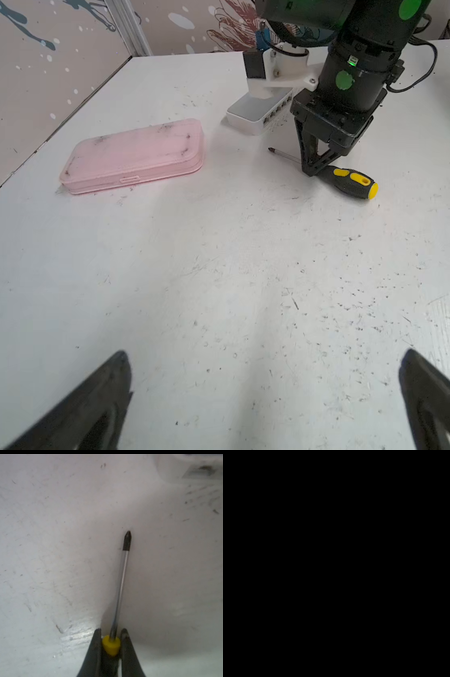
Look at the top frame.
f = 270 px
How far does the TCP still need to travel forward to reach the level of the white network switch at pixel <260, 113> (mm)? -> 358 mm.
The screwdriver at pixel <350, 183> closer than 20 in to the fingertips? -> Yes.
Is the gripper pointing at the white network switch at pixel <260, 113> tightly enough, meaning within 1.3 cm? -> No.
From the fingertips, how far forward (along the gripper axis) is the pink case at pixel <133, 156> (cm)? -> 30.9 cm.
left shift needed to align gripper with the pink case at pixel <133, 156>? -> Yes.
